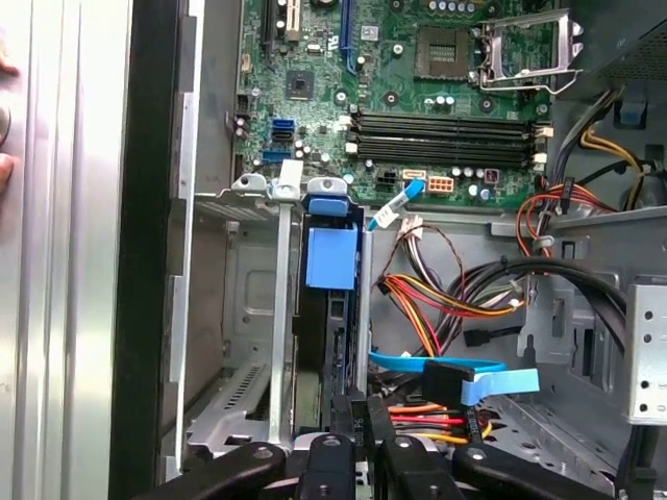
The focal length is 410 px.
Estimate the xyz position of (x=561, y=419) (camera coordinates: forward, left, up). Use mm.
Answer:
(287, -160, -115)

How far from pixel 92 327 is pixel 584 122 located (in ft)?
1.384

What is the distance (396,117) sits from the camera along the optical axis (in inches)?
12.48

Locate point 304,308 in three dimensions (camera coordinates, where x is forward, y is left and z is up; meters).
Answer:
(0.185, 0.013, -0.024)

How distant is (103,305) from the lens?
13.37 inches

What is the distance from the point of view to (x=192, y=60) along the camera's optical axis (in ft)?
0.558

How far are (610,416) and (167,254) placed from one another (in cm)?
25.7

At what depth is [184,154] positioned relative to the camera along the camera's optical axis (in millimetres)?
171

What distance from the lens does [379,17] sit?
12.66 inches

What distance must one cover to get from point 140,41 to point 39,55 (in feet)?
0.834

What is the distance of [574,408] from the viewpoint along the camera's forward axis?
0.893 feet

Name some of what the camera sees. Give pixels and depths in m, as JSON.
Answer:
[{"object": "disk", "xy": [336, 340], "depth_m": 0.186}]

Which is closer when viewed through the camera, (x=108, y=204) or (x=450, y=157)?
(x=450, y=157)

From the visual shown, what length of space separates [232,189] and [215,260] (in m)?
0.131

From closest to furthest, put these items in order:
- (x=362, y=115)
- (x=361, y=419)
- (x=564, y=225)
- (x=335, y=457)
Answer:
(x=335, y=457) < (x=361, y=419) < (x=564, y=225) < (x=362, y=115)

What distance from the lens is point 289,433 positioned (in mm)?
185

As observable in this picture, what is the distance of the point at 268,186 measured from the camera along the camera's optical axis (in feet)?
0.594

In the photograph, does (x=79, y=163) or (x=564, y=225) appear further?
(x=79, y=163)
